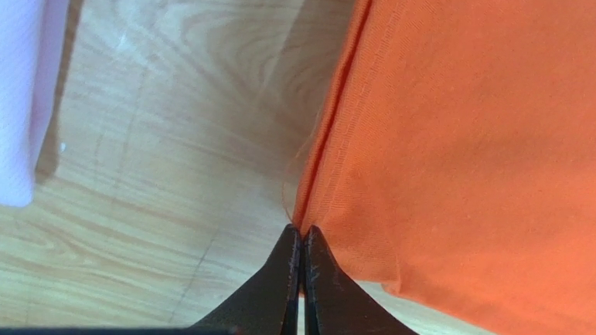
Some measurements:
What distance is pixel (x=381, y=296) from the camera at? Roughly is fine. Roughly 20cm.
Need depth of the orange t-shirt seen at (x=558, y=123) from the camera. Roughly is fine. 16cm or so.
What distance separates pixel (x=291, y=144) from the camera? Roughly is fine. The camera is 17cm from pixel (x=291, y=144).
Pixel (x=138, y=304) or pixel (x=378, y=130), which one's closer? Pixel (x=378, y=130) is closest.
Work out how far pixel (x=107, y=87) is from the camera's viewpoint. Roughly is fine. Around 15cm.
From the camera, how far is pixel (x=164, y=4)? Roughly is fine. The camera is 14cm from pixel (x=164, y=4).
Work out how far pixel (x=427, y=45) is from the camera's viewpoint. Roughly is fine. About 15cm from the camera.
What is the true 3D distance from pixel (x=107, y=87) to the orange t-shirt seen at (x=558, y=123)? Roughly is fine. The distance is about 14cm.
